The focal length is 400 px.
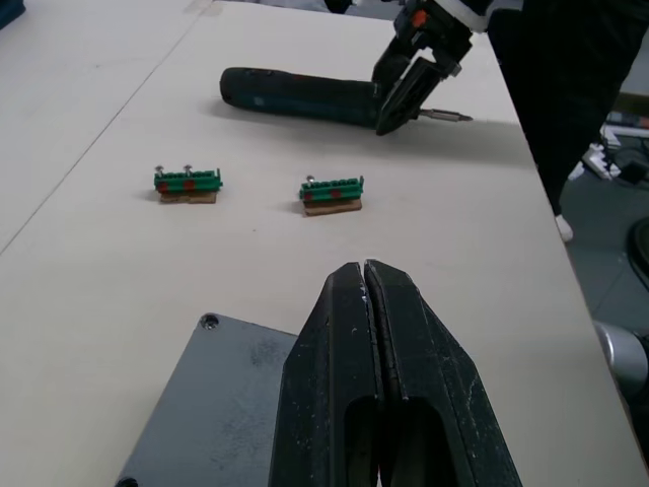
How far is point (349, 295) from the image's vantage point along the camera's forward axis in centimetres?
7.6

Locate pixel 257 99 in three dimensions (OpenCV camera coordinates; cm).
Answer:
(-6.5, -13.5, 37.6)

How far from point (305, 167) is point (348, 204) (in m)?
0.056

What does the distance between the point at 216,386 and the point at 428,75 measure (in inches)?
11.81

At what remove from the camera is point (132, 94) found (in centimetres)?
40.6

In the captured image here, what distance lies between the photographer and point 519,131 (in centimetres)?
40.5

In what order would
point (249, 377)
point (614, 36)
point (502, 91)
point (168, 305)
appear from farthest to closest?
point (614, 36), point (502, 91), point (168, 305), point (249, 377)

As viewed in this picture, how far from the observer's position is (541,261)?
0.942ft

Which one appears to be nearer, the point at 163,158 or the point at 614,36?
the point at 163,158

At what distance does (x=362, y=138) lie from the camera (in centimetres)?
37.1

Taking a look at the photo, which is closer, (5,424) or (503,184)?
(5,424)

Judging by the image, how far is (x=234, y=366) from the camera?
6.07 inches

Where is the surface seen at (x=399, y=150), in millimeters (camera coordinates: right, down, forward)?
(67, -83, 362)

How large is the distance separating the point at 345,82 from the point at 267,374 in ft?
0.976

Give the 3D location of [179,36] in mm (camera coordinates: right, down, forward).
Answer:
(-188, -267, 512)

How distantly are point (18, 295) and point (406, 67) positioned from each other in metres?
0.339

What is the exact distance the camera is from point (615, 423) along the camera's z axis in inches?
8.31

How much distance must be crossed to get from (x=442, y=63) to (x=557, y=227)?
0.533 feet

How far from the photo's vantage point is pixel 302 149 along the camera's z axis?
0.354 meters

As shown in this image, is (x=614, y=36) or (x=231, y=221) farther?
(x=614, y=36)

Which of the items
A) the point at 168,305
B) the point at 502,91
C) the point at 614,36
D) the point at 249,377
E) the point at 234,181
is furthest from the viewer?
the point at 614,36

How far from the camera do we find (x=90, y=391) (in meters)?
0.203

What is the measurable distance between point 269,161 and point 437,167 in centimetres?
14.6
